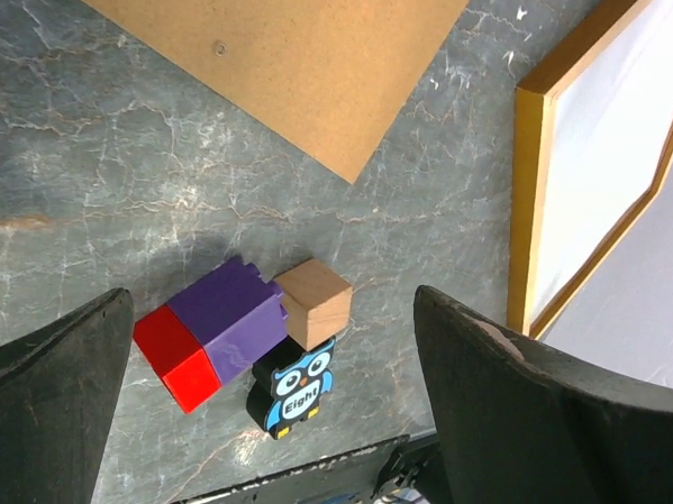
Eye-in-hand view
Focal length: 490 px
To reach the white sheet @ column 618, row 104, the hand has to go right.
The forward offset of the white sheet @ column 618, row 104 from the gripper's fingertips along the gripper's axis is 11 in.
